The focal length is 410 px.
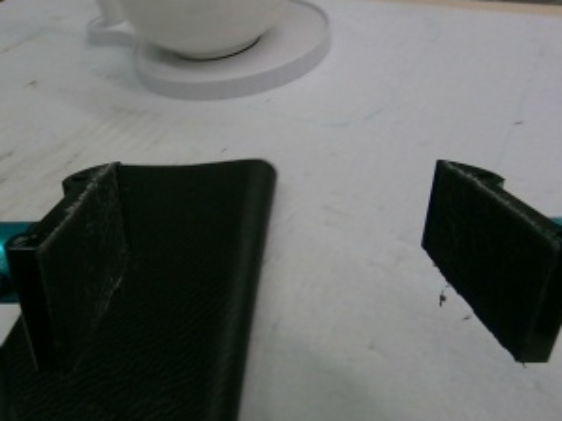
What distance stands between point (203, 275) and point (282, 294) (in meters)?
0.036

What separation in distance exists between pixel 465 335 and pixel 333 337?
47 millimetres

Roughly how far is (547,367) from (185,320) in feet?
0.410

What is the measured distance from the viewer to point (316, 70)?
1.023 ft

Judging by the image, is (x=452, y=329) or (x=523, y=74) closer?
(x=452, y=329)

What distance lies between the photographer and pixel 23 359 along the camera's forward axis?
135 millimetres

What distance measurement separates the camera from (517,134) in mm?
235

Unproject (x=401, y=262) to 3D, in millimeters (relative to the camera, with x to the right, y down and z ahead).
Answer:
(51, 22, 181)

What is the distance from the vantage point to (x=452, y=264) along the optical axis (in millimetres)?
101

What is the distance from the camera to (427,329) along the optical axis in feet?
0.520

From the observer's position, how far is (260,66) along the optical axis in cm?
29.5

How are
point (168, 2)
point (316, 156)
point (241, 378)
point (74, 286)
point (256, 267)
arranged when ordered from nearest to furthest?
point (74, 286)
point (241, 378)
point (256, 267)
point (316, 156)
point (168, 2)

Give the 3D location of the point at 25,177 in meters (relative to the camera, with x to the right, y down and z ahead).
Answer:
(-0.165, -0.021, 0.249)

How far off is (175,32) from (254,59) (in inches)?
2.39

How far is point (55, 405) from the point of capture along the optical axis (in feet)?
0.419

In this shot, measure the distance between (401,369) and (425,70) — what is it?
0.725ft

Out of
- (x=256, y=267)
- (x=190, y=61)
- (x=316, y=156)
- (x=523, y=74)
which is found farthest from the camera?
(x=190, y=61)

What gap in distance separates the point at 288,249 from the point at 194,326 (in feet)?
0.207

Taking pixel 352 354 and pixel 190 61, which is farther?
pixel 190 61

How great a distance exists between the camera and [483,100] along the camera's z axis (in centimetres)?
26.2

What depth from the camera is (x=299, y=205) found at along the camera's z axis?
21.0 centimetres

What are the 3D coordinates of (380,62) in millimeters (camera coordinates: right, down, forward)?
(73, -109, 309)

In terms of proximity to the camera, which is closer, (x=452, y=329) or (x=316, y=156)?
(x=452, y=329)
